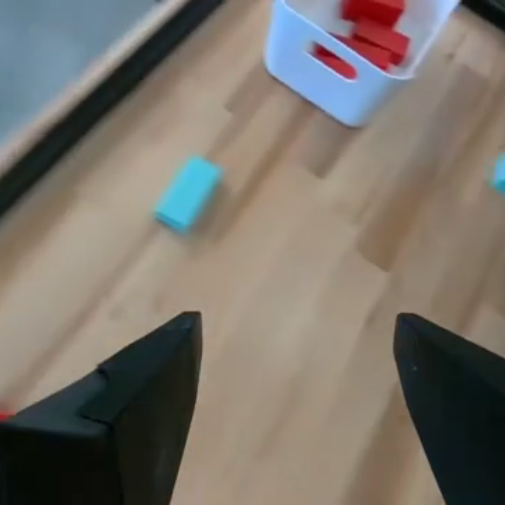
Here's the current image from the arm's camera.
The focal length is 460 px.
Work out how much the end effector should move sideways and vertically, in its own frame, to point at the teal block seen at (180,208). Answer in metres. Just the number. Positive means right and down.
(-0.078, +0.031)
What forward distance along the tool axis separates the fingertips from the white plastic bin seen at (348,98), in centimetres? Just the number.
33.9
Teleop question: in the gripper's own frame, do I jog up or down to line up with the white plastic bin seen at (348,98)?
up
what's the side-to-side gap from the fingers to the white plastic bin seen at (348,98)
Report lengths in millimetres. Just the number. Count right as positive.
+64
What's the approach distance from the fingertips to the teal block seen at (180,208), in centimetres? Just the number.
25.2
